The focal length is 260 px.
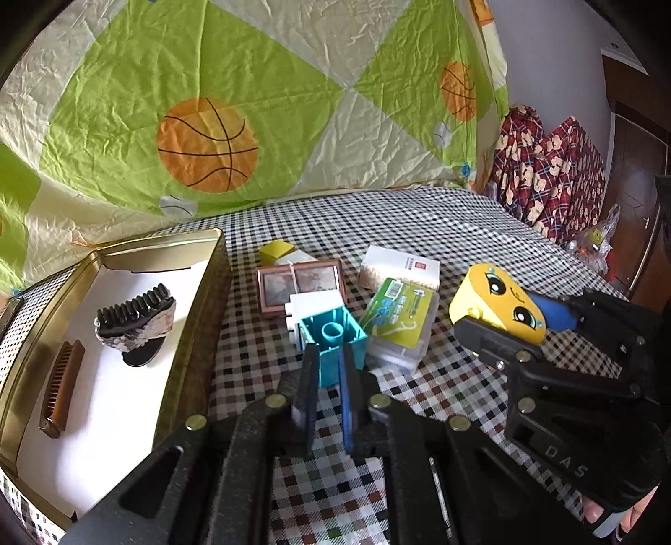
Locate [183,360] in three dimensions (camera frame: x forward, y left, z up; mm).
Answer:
(122, 80, -41)

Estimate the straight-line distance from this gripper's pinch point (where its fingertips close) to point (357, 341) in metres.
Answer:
0.022

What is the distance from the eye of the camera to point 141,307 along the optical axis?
15.6cm

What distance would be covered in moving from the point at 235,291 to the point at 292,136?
27.2 cm

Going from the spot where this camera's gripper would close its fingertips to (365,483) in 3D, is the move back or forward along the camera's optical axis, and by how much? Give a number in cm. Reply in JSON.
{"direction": "back", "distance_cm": 2.1}

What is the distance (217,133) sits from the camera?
30.1 cm

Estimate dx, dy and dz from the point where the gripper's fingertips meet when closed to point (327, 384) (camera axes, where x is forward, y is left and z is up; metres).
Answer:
(0.026, 0.000, -0.028)

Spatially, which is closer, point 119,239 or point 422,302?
point 422,302

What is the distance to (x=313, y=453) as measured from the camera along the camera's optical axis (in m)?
0.125

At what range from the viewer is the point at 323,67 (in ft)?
0.988

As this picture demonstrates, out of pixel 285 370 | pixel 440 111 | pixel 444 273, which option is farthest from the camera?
pixel 440 111

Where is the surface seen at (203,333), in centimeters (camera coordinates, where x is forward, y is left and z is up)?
(16.1, 8.6, -3.3)

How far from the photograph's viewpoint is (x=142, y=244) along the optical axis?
0.241m

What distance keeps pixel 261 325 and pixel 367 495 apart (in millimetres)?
152

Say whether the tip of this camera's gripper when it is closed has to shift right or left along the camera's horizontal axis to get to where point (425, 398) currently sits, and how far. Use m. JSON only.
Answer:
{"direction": "right", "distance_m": 0.066}

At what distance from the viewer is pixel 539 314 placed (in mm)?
112

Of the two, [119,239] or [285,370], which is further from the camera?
[119,239]

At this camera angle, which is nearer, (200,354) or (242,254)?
(200,354)

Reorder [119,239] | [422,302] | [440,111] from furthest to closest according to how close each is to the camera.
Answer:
[440,111], [119,239], [422,302]

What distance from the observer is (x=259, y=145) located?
342 mm

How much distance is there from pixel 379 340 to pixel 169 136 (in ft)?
1.236

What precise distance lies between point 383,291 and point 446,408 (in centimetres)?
10.3

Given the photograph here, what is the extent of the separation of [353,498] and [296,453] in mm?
77

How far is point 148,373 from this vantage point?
0.154 meters

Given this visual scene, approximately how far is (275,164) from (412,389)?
0.369 m

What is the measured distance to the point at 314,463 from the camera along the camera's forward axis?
0.120 m

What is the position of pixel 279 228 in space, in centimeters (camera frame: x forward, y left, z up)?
(35.6, 6.9, 8.3)
